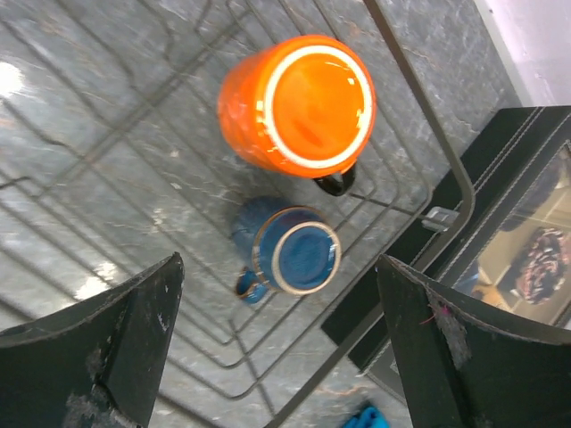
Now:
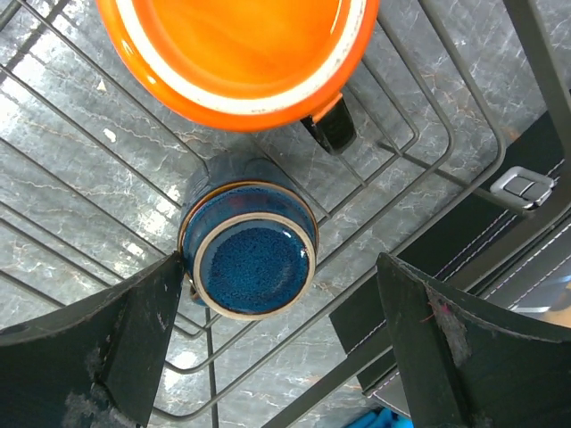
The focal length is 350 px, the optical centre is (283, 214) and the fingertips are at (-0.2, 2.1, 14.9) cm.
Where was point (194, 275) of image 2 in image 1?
[273, 263]
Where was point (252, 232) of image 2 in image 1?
[306, 234]
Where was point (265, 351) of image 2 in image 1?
[271, 362]
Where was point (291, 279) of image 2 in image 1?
[325, 266]
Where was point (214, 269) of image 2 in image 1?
[284, 259]
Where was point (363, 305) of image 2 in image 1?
[346, 313]
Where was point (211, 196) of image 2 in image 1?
[275, 217]
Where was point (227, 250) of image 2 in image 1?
[292, 246]
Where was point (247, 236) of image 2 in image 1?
[303, 237]
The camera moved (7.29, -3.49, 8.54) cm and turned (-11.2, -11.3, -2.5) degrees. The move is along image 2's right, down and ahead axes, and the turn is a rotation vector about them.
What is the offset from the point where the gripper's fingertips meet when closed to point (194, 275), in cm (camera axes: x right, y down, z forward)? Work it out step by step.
In image 1: (273, 263)
Lens distortion: small
Without the rotation = (273, 263) rotated by (11.2, 11.3, 2.5) degrees = (342, 195)
Parallax in x = 342 - 194 = 148 px
Pixels from centre = 342 - 283 = 59 px
Depth = (focal length × move right - pixels from centre × move ahead) / parallax = (350 × 7.29 - 59 × 8.54) / 148 = (2551.5 - 503.86) / 148 = 2047.64 / 148 = 13.8 cm
Right of the camera = (x - centre x) × depth / focal length = (194 - 283) × 13.8 / 350 = -3.5 cm
Down from the camera = (y - centre y) × depth / focal length = (275 - 214) × 13.8 / 350 = 2.4 cm
Offset = (right, down, depth) - fingertips = (-3.5, 2.4, 13.8) - (-0.2, 2.1, 14.9) = (-3.3, 0.3, -1.1) cm
If I closed now, would that point be between the fingertips? maybe
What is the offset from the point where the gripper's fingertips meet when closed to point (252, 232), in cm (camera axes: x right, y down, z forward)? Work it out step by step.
In image 1: (306, 234)
Lens distortion: small
Without the rotation = (306, 234) rotated by (11.2, 11.3, 2.5) degrees = (378, 167)
Parallax in x = 378 - 252 = 126 px
Pixels from centre = 378 - 283 = 95 px
Depth = (focal length × move right - pixels from centre × move ahead) / parallax = (350 × 7.29 - 95 × 8.54) / 126 = (2551.5 - 811.3) / 126 = 1740.2 / 126 = 13.8 cm
Right of the camera = (x - centre x) × depth / focal length = (252 - 283) × 13.8 / 350 = -1.2 cm
Down from the camera = (y - centre y) × depth / focal length = (232 - 214) × 13.8 / 350 = 0.7 cm
Offset = (right, down, depth) - fingertips = (-1.2, 0.7, 13.8) - (-0.2, 2.1, 14.9) = (-1.0, -1.4, -1.1) cm
If I closed now, would that point be between the fingertips? maybe
